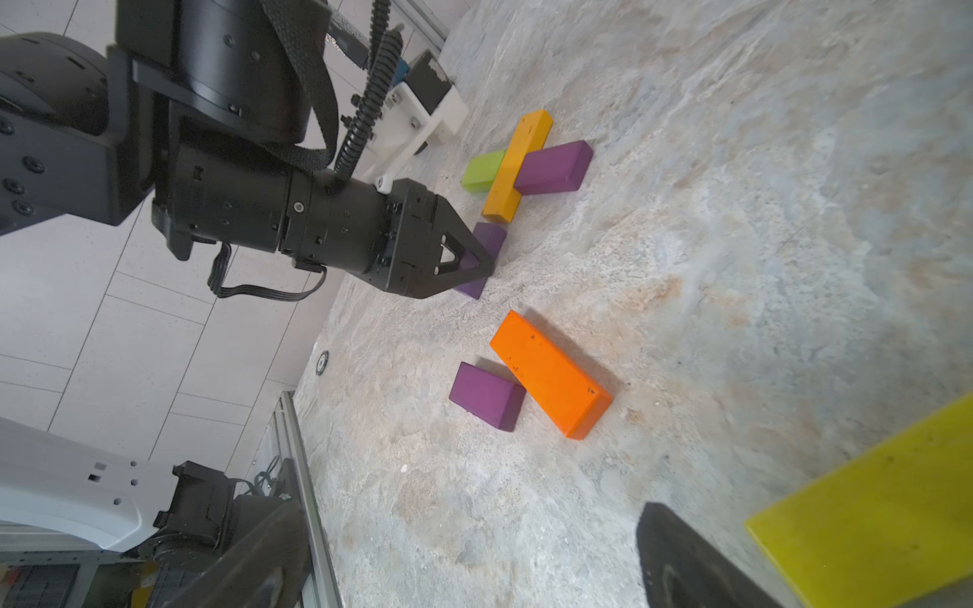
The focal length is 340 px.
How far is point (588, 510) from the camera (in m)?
0.173
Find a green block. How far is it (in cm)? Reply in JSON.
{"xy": [484, 165], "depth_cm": 34.0}
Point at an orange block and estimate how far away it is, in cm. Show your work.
Pixel: (569, 395)
Endpoints: (529, 394), (565, 354)
Size in pixels = sqrt((565 - 529)^2 + (394 - 354)^2) = 54 px
True size: about 3.0 cm
Depth = focal length * true size / size in pixels = 340 * 3.0 / 54 = 18.9 cm
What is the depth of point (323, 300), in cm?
71.3
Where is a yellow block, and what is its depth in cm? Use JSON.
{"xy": [532, 131], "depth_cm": 29.3}
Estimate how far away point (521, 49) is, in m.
0.398
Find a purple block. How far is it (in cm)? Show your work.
Pixel: (555, 167)
Endpoints: (549, 148), (558, 192)
Size in pixels = sqrt((558 - 549)^2 + (192 - 148)^2) = 45 px
True size: about 3.5 cm
Depth = focal length * true size / size in pixels = 340 * 3.5 / 45 = 26.4 cm
